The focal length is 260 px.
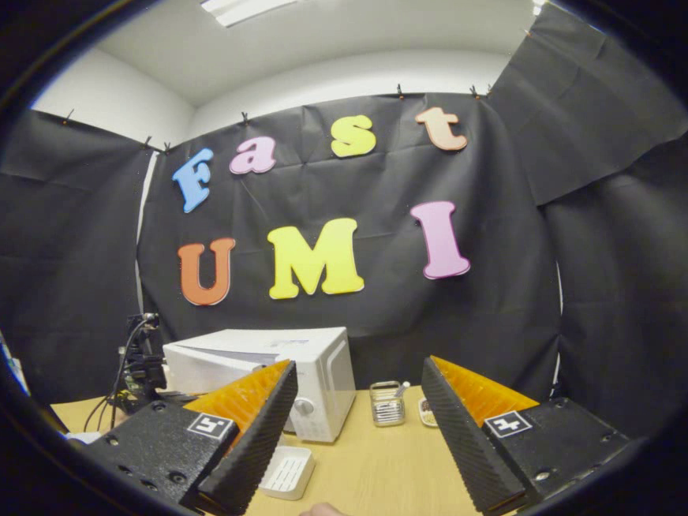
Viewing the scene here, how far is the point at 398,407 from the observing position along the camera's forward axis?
18.61 inches

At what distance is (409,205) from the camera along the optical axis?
0.904m

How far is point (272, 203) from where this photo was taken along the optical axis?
101.8 centimetres

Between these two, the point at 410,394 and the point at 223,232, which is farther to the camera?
the point at 223,232

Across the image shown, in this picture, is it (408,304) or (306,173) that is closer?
(408,304)

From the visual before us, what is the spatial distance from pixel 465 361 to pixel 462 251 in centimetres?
44.6

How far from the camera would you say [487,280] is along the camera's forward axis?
0.782 meters

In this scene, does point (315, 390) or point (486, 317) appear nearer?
point (315, 390)

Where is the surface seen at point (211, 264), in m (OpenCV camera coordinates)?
(-0.572, 0.030, 0.982)

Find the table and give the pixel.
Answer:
(379, 470)

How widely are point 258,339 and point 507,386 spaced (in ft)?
2.904

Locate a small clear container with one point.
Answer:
(386, 404)

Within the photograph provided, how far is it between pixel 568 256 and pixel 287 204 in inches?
43.76

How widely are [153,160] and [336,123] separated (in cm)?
111.5

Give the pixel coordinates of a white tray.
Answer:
[288, 472]

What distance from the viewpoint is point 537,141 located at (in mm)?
677

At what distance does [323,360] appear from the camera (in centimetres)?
45.4

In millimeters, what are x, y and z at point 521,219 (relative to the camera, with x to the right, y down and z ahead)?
(672, -170, 784)

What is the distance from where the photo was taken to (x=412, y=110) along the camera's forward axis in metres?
0.993

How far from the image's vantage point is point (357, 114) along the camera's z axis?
103.5 cm
